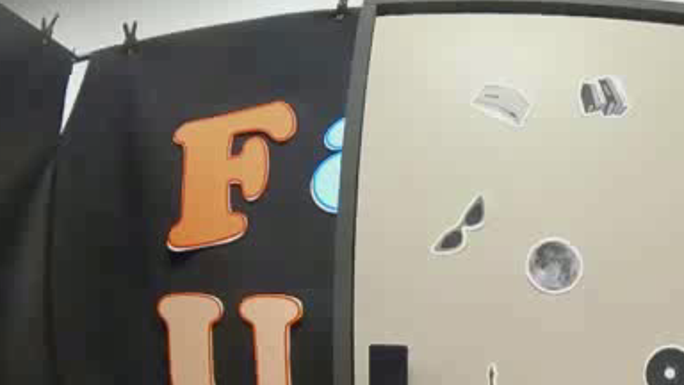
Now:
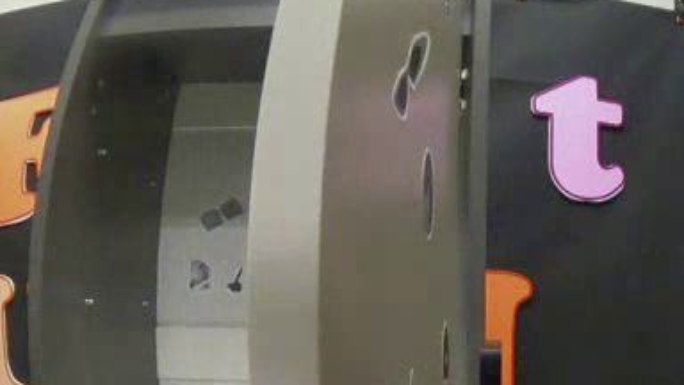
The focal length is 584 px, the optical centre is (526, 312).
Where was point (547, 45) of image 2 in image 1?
out of view
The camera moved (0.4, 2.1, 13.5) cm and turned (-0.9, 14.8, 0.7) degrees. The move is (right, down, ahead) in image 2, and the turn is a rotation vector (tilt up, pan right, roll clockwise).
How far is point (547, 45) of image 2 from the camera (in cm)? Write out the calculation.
Match in image 1: out of view, so can't triangulate
Depth by eye ≈ 98.4 cm
